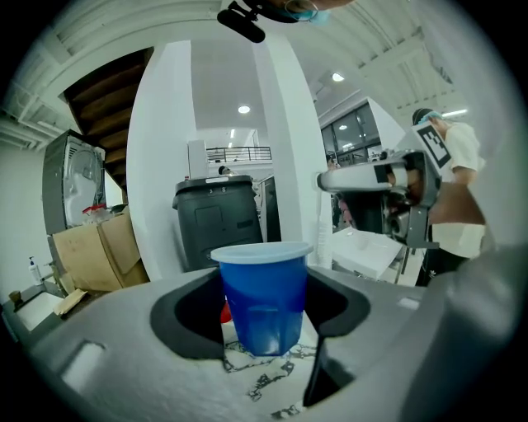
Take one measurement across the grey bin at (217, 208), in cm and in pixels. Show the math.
Real size ≈ 49.0 cm
Edges: (179, 227), (256, 213)
Size in the image = √((256 - 179)² + (227 - 213)²) = 78 px
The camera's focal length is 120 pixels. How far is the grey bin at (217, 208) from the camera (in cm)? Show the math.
Depth = focal length · real size / size in the image = 120 · 49.0 / 78 = 75.4 cm
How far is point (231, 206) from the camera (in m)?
0.740
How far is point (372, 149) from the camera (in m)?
3.319
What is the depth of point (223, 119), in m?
4.018
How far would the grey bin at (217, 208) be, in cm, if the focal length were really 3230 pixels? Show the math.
Depth = focal length · real size / size in the image = 3230 · 49.0 / 78 = 2029.1 cm
